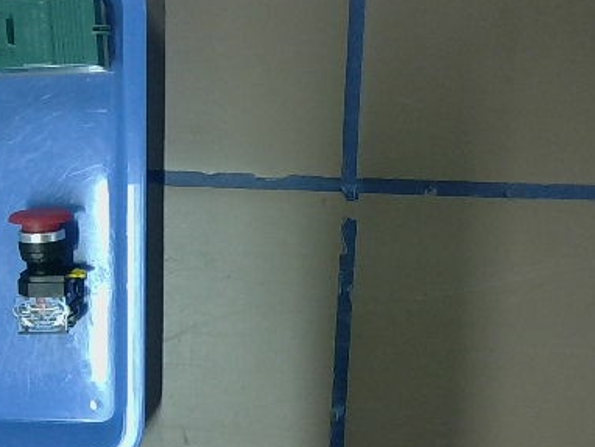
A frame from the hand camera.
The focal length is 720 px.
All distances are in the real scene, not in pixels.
Give an estimate of the distance between the point at (x=306, y=253) and the point at (x=279, y=366). Round it. Tell me briefly.
Just about 8 cm.
How long would a straight line from the point at (x=538, y=73) to the point at (x=330, y=316) be? Round it. Tell me briefly.
It comes to 21 cm.
Camera distance of the point at (x=306, y=253)? Round it. Tell me briefly.
The depth is 48 cm.
I want to know how far the point at (x=538, y=73) is from the camera. Round it. Tell me briefly.
It's 47 cm away.
What distance separates the point at (x=117, y=22) from the camera? Round it. Tell me briefly.
The point at (x=117, y=22) sits about 45 cm away.
